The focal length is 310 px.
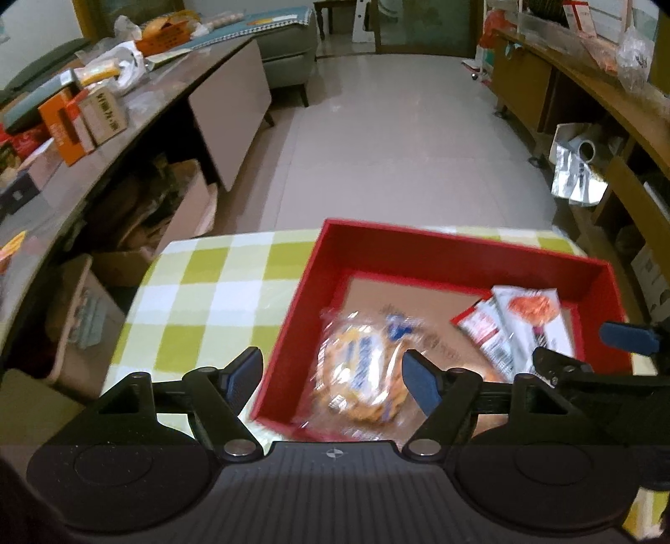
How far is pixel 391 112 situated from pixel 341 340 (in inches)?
44.58

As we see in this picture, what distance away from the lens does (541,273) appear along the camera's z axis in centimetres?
24.8

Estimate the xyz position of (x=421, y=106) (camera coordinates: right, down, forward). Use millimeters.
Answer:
(358, -730, 1113)

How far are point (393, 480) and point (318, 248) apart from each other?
22.0cm

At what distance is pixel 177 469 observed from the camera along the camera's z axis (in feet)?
0.158

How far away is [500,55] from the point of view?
2.632 ft

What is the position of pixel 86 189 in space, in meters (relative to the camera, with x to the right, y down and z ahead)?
(-0.305, -0.115, 0.281)

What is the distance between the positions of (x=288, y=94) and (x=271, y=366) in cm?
149.2

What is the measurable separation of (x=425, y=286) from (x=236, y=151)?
0.665 metres

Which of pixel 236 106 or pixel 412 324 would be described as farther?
pixel 236 106

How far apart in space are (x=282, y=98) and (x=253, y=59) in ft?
1.687

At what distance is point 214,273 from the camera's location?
0.349 metres

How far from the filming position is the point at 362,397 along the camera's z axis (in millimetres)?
221

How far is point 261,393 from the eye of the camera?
191 mm

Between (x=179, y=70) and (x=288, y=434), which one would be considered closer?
(x=288, y=434)

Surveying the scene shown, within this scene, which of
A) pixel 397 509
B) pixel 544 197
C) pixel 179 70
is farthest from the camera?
pixel 544 197

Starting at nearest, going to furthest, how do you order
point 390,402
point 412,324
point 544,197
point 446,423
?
point 446,423
point 390,402
point 412,324
point 544,197

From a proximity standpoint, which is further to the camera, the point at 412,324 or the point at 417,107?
the point at 417,107

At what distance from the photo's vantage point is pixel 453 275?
28.6cm

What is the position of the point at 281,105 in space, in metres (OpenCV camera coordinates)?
(-0.243, -0.807, 1.241)

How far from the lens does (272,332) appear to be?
295 millimetres

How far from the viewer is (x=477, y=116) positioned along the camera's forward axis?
3.415ft

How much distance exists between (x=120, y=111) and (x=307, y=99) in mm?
989
